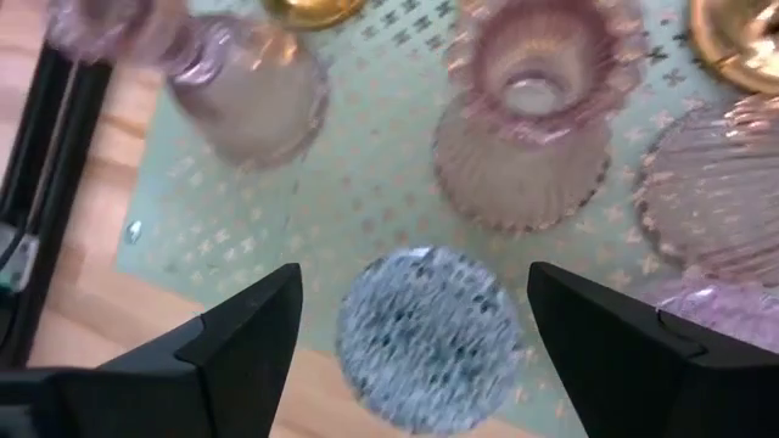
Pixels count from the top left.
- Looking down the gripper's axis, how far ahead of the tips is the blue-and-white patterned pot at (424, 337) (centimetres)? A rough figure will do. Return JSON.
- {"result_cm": 1}
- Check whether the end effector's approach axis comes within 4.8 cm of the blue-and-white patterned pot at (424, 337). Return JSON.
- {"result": true}
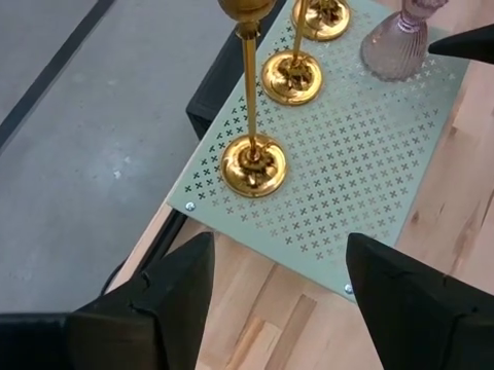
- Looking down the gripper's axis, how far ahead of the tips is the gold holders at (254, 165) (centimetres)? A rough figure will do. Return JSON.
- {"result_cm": 22}
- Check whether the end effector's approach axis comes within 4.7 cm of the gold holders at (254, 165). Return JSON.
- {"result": true}
